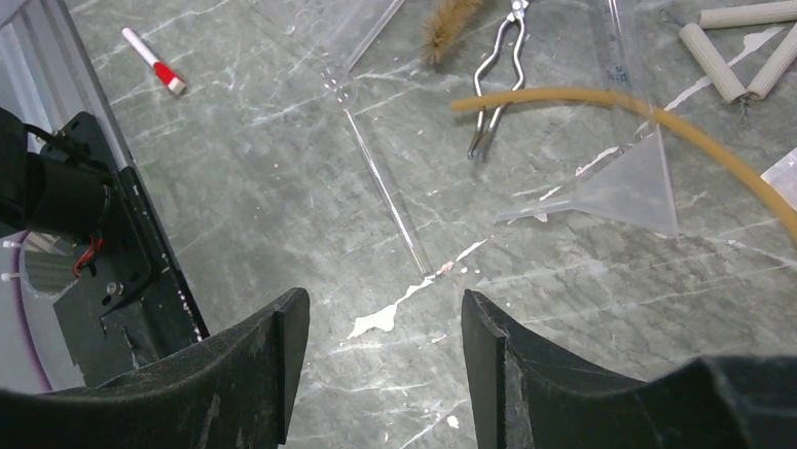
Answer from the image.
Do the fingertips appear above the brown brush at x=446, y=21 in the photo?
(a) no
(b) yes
a
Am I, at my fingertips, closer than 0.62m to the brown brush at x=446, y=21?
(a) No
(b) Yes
b
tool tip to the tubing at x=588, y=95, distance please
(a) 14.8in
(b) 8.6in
b
